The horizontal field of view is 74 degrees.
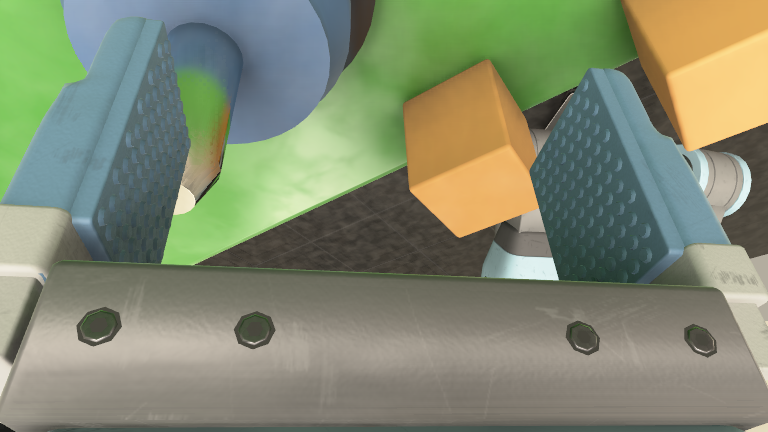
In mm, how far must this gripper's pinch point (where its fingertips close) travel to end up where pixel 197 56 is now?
65

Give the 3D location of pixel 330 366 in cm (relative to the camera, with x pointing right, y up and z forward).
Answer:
(-0.6, -1.8, 6.1)

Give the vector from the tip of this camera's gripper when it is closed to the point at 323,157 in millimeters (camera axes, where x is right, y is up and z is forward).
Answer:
(-34, 7, 171)

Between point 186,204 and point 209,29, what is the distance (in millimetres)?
62

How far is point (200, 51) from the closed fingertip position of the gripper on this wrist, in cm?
6.7

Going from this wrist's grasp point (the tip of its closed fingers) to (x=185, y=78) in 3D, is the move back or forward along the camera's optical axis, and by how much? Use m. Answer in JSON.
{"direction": "forward", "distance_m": 0.021}

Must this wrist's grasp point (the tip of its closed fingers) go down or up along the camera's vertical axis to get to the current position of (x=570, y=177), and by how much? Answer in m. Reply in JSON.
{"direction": "down", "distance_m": 0.018}

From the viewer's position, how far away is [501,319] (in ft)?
0.225

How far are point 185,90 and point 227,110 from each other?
0.56 inches

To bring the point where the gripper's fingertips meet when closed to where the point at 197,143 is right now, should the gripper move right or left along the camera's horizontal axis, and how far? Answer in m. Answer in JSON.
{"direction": "left", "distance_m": 0.049}

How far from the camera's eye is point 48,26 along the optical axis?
0.226m

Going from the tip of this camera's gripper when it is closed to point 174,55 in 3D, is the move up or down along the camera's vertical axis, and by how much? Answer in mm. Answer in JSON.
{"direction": "up", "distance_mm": 22}

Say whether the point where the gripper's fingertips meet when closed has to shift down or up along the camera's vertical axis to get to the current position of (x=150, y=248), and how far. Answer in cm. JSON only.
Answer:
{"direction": "down", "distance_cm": 3.4}

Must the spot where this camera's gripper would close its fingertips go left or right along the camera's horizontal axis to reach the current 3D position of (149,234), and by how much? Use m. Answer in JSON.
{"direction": "left", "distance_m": 0.046}

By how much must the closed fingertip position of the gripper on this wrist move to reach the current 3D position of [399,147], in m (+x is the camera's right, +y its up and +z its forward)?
(0.011, 0.012, 0.167)

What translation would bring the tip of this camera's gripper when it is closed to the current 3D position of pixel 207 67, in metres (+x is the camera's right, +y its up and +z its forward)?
(-0.052, 0.018, 0.027)

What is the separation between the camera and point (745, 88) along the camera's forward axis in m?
0.190

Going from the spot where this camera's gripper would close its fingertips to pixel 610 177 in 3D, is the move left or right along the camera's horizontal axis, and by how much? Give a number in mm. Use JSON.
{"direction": "right", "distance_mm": 50}

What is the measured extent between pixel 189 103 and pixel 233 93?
0.070 feet

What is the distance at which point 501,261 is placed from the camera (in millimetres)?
937
